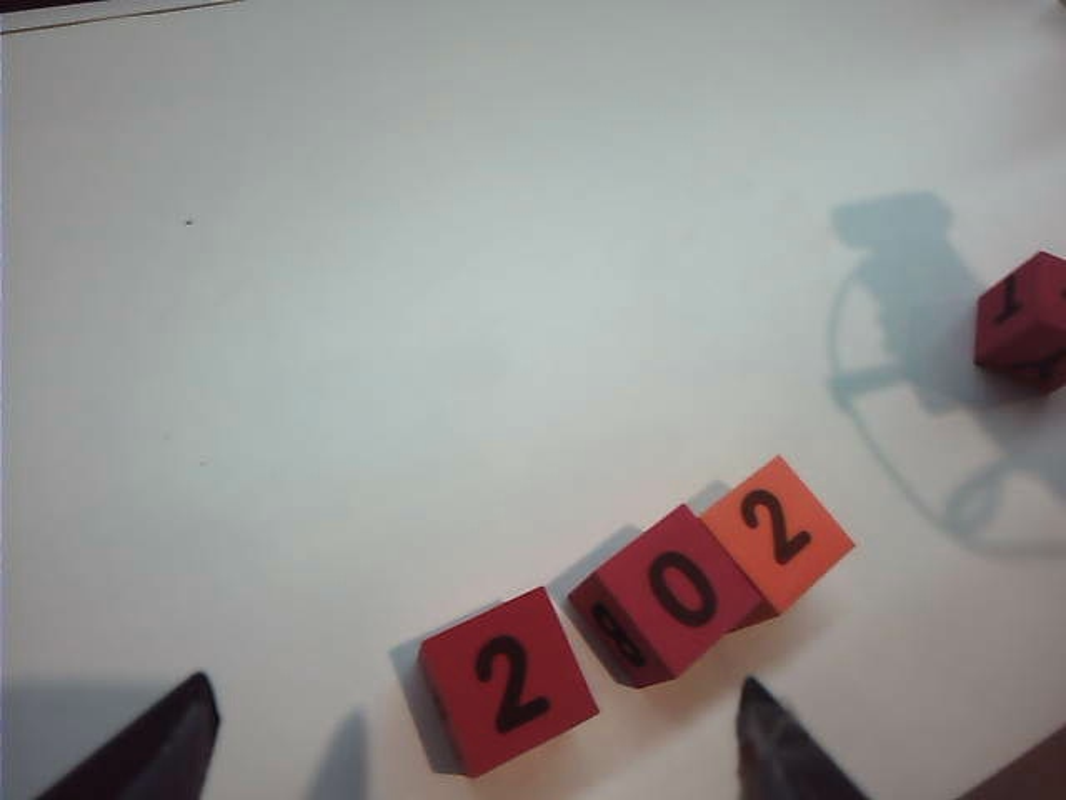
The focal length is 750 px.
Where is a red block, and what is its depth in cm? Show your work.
Pixel: (502, 670)
Edges: (441, 711), (572, 653)
Size in pixels = √((572 − 441)² + (711 − 653)²) = 143 px
Actual size ≈ 5.1 cm
Depth = focal length × actual size / size in pixels = 750 × 5.1 / 143 = 26.7 cm
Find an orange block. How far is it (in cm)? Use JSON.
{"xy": [772, 524], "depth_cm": 31.7}
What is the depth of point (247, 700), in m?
0.303
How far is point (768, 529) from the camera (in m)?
0.316
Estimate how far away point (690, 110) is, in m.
0.493
